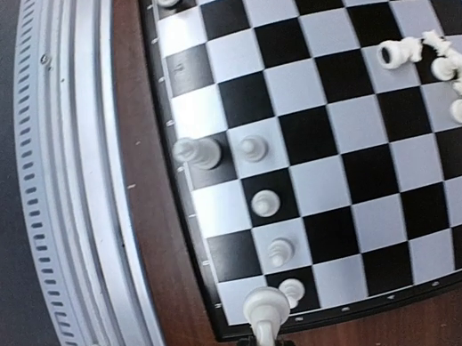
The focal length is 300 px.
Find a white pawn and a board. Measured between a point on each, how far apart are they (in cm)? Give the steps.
White pawn: at (265, 204), depth ≈ 17.9 cm
Board: at (395, 213), depth ≈ 17.5 cm
Gap across the image ≈ 8.1 cm
Depth gap = 17.9 - 17.5 = 0.4 cm
Total distance = √(gap across the image² + depth gap²) = √(8.1² + 0.4²) = 8.1 cm
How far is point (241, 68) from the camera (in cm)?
18.0
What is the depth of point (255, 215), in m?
0.186
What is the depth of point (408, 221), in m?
0.175
